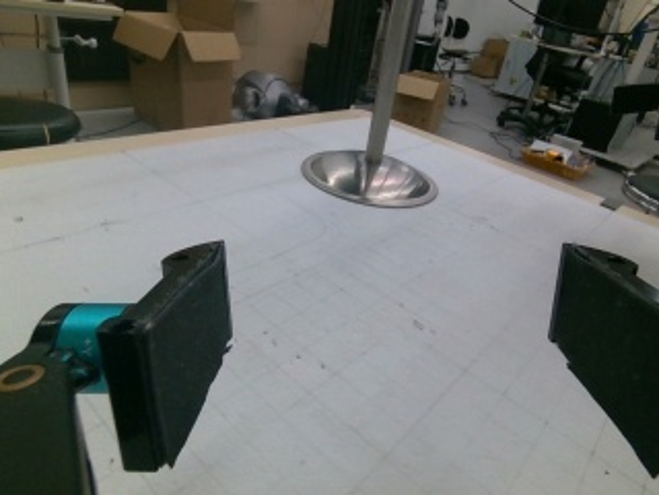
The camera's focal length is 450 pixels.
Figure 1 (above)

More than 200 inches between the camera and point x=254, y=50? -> No.
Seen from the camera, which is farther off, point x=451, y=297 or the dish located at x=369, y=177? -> The dish located at x=369, y=177.
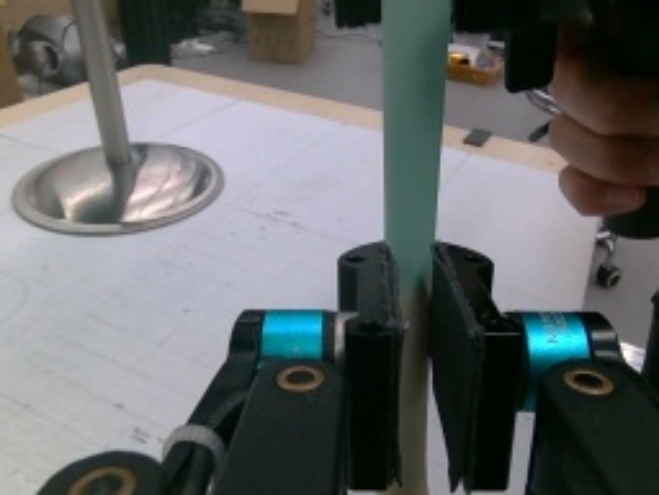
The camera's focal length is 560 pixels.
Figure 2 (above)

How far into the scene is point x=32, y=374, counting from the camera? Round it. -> 10 inches.
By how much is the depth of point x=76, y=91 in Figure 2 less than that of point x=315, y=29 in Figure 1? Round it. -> 94 inches.
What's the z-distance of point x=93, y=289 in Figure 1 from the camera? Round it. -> 10 inches.
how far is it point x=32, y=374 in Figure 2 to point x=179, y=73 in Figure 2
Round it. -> 21 inches.
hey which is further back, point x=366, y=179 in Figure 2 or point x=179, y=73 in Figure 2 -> Point x=179, y=73 in Figure 2.
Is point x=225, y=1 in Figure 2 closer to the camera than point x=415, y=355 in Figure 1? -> No.
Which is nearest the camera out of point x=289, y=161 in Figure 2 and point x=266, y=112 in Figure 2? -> Point x=289, y=161 in Figure 2.
